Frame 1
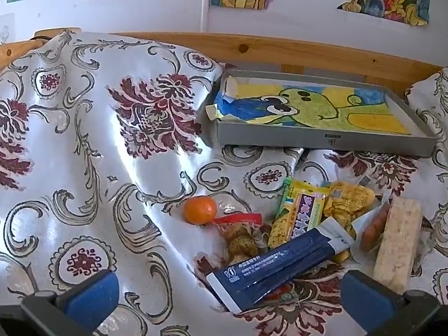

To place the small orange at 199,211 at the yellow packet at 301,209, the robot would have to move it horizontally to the right in the image.
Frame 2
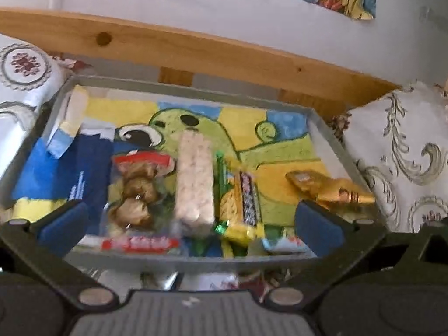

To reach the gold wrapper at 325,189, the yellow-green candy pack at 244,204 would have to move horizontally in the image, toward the right.
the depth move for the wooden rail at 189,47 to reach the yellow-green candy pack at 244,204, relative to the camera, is closer
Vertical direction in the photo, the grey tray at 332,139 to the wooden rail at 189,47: up.
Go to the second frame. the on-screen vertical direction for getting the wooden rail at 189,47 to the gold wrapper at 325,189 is down
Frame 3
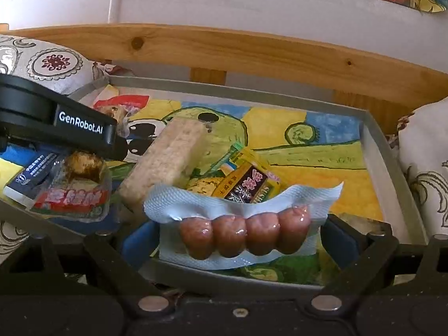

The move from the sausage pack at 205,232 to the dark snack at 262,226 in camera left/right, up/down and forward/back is 0.023 m right, 0.002 m up and 0.000 m forward.
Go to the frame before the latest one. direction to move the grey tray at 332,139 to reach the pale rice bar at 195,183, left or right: left
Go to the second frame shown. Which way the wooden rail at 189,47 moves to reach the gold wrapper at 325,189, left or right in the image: right.
